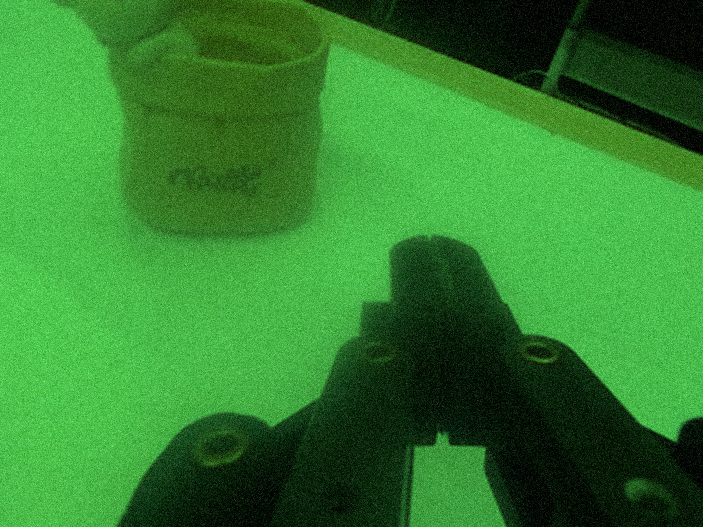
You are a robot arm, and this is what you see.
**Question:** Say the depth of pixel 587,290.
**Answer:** 20.7 centimetres.

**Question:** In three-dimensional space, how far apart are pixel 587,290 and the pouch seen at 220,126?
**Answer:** Close to 16.7 centimetres.

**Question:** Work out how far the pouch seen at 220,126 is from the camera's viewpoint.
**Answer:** That's 16.8 centimetres.

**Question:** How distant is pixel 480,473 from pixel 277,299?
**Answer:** Approximately 9.6 centimetres.

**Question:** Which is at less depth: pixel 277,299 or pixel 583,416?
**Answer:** It looks like pixel 583,416 is nearer.

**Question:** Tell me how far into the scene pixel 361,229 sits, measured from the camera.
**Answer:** Its depth is about 22.1 centimetres.

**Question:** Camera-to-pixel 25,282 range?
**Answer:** 18.4 centimetres.

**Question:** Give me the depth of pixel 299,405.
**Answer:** 15.9 centimetres or so.

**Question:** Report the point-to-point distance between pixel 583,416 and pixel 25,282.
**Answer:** That's roughly 19.6 centimetres.

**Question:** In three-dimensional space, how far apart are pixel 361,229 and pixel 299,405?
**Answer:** About 9.0 centimetres, straight-line.

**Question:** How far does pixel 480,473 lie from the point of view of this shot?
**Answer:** About 14.7 centimetres from the camera.

